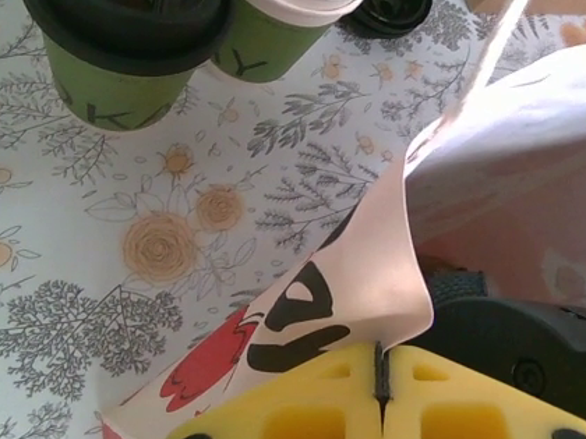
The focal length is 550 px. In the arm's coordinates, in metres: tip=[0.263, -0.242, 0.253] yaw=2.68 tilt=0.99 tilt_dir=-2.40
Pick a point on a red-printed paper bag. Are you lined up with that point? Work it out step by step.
Red-printed paper bag: at (339, 285)
Spot straight below the gripper: (167, 411)
Error right in the image ≈ -0.003 m
Error up in the image ≈ 0.017 m
Image right, in the arm's axes = (cos(yaw), sin(yaw)) = (cos(2.68), sin(2.68)) = (-0.895, 0.445)
Image up, in the arm's axes = (-sin(yaw), cos(yaw)) = (-0.445, -0.895)
Move = error right × image right + error up × image up = -0.003 × (-0.895, 0.445) + 0.017 × (-0.445, -0.895) = (-0.005, -0.017) m
Target = tip + move = (0.263, -0.242) + (-0.005, -0.017) = (0.258, -0.259) m
Length of the move = √((-0.005)² + (-0.017)²) = 0.018 m
Lined up (within 0.02 m)? 0.018 < 0.02, so yes
